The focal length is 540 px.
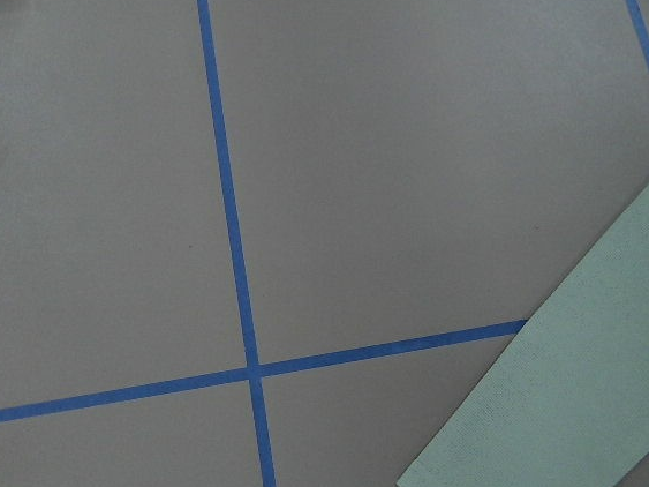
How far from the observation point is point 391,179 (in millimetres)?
473

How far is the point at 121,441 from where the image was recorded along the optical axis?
1.398 ft

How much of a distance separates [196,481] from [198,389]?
2.80 inches

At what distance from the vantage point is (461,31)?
0.503 meters

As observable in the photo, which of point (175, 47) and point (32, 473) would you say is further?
point (175, 47)

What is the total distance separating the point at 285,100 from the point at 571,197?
0.874ft

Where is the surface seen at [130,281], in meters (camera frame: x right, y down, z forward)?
(-0.164, 0.032, 0.453)

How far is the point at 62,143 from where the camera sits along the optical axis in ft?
1.569

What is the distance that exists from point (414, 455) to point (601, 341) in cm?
18.1

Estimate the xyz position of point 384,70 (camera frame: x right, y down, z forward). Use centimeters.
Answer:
(5.5, -15.8, 49.4)

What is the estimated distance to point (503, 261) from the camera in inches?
18.03

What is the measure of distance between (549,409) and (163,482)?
31.5 centimetres

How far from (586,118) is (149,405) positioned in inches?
17.82

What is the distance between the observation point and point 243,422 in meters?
0.429

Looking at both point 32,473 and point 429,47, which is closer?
point 32,473

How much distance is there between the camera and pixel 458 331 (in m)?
0.446

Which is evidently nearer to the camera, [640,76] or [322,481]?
[322,481]

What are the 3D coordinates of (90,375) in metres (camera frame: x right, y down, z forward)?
(-0.192, 0.109, 0.437)

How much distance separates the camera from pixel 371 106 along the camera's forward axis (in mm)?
487

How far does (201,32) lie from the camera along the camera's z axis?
50.1cm

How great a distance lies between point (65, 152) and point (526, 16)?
441 millimetres
